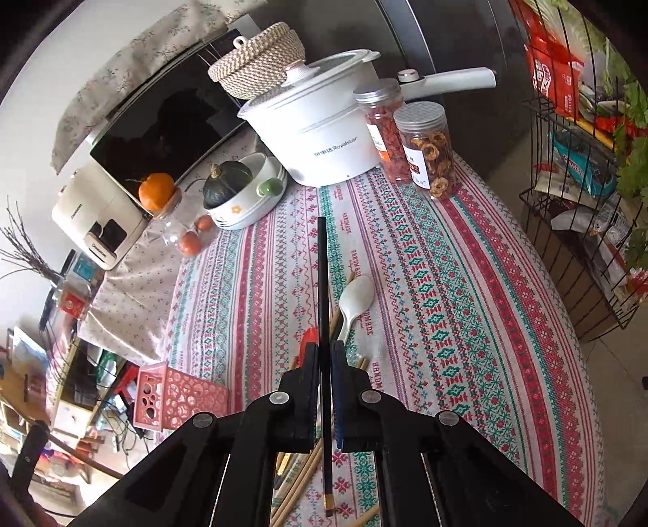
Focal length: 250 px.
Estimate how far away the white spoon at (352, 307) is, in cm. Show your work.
Actual size ≈ 2.8 cm
Endpoints: (339, 299), (362, 314)
Size in pixels = √((362 - 339)² + (314 - 299)²) = 27 px
Distance from the camera = focal length × actual size / size in pixels = 250 × 2.8 / 27 = 25.9 cm
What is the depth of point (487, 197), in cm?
24.9
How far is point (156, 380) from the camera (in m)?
0.245
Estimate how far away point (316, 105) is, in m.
0.251
